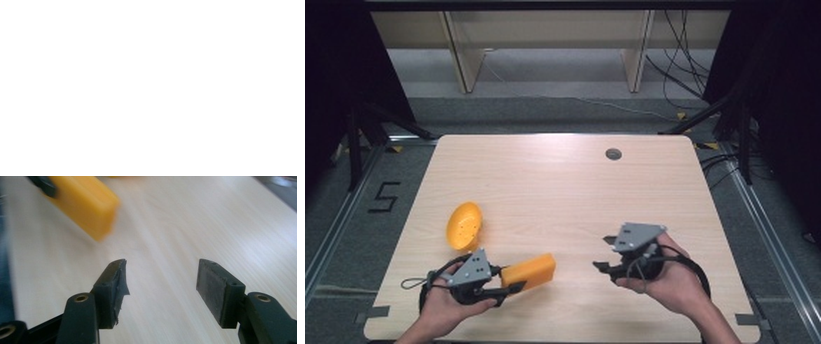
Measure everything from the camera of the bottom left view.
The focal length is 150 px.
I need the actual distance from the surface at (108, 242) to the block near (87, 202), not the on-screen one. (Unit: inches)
3.6 inches
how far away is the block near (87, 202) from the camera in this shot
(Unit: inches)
6.7 inches
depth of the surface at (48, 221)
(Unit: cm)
25.6 centimetres
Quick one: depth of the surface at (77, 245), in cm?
24.3 centimetres
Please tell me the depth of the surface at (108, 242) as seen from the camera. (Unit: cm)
25.3 centimetres
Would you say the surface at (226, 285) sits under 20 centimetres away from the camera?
yes
